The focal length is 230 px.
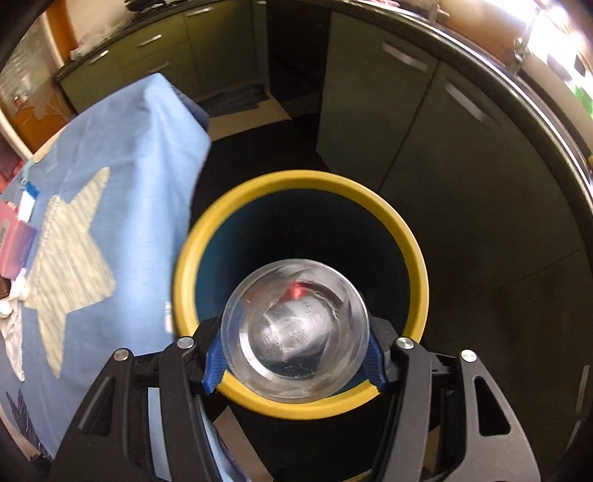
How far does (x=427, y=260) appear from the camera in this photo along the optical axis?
55.6 centimetres

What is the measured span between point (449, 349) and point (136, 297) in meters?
0.791

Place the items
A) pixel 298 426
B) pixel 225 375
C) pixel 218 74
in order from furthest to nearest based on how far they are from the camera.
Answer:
pixel 218 74 > pixel 298 426 > pixel 225 375

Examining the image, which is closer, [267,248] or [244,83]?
[267,248]

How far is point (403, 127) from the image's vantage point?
447 mm

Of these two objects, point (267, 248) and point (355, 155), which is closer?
point (267, 248)

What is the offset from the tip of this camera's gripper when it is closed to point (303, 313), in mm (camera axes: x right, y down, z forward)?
(3, -8, -39)

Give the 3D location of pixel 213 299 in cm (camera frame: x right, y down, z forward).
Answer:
(-8.6, 6.0, 22.9)

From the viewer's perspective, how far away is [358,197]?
0.734 ft

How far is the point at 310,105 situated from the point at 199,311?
36.54 inches

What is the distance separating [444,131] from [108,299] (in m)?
0.559

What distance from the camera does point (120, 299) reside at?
5.26 inches

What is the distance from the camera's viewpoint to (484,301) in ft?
1.224

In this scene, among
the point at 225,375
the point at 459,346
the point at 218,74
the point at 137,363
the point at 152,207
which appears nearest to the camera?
the point at 137,363

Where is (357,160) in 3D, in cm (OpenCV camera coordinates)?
(21.5, -27.8, 71.0)

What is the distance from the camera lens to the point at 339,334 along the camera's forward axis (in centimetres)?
8.7

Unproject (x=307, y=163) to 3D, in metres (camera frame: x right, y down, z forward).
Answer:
(0.066, -0.376, 1.033)

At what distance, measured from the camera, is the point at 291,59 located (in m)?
0.770

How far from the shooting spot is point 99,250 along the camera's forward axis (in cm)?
14.8

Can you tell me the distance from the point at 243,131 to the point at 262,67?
19.90 inches

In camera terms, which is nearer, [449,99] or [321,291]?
[321,291]

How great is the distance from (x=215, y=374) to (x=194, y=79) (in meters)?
1.646

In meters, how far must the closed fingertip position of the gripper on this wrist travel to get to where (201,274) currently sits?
0.122

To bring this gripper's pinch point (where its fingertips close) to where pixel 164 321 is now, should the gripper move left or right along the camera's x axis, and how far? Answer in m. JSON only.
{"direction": "left", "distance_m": 0.110}

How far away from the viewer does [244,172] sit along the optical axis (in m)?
1.030

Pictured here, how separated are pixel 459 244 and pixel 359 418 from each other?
699mm

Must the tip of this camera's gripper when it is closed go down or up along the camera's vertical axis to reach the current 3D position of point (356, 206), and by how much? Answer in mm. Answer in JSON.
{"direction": "up", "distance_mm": 75}
